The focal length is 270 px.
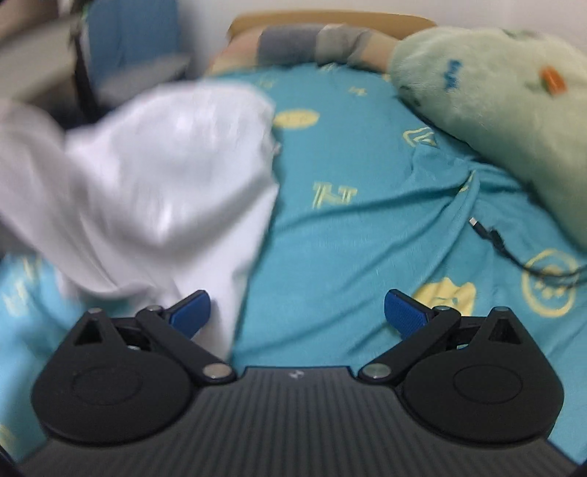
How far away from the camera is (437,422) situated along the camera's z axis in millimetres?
37

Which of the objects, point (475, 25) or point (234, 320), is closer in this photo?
point (234, 320)

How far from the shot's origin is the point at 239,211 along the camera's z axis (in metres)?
0.229

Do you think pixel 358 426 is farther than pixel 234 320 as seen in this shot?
No

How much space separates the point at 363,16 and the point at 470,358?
3.831 ft

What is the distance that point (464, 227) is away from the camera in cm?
23.7

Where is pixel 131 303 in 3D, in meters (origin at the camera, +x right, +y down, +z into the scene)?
(-0.120, 0.055, 0.164)

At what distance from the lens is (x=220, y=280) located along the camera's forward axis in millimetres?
176

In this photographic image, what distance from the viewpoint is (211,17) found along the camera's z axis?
915 mm

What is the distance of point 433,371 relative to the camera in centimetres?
5.2

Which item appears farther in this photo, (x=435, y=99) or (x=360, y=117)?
(x=360, y=117)

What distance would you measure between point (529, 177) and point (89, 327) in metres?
0.395

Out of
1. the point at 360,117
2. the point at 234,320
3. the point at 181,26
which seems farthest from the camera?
the point at 181,26

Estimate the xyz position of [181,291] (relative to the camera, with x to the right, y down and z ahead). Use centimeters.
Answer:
(-8.0, 4.4, 17.1)

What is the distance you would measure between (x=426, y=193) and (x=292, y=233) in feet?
0.478

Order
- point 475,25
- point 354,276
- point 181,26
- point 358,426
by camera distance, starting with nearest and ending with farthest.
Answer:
point 358,426 < point 354,276 < point 475,25 < point 181,26

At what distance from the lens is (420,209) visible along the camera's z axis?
24.1 centimetres

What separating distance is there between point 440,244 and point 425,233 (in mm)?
18

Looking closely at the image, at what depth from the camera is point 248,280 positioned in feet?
0.617

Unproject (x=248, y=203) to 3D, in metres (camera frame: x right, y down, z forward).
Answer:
(-0.044, -0.022, 0.237)

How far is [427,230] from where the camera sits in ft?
0.726

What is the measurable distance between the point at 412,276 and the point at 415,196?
0.330ft

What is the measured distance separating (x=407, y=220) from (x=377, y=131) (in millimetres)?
210
